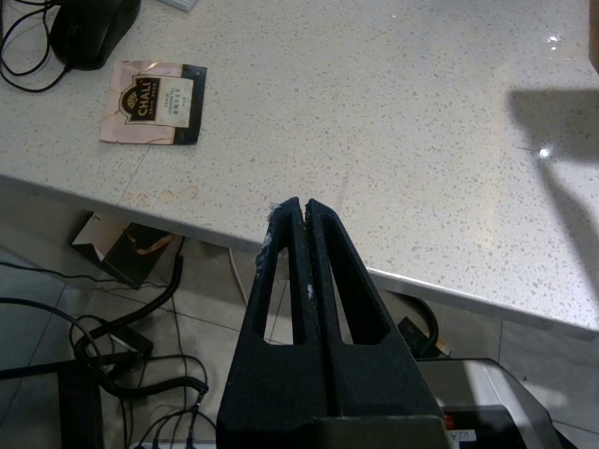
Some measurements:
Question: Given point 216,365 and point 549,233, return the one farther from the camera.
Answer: point 216,365

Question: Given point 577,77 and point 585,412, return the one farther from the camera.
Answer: point 585,412

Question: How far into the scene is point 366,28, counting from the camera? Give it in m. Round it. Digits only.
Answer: 0.45

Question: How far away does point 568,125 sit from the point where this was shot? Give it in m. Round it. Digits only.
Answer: 0.42

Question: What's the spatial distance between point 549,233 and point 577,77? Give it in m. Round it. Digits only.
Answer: 0.18

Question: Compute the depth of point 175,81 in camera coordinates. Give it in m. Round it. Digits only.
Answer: 0.40

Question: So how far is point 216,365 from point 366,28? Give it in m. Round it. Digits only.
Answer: 0.93

